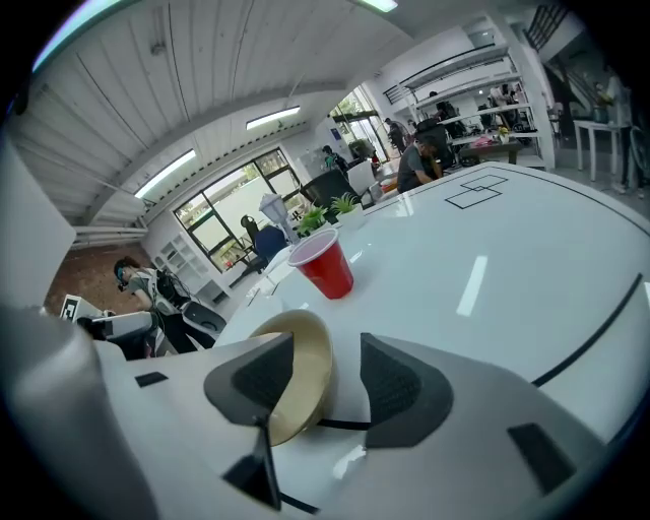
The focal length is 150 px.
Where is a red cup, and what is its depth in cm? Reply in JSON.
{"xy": [317, 257], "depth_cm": 16.7}
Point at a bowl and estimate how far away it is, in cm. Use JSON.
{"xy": [312, 350], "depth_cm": 15.3}
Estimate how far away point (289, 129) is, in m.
3.739
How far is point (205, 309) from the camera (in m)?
1.290
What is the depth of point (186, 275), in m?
2.922
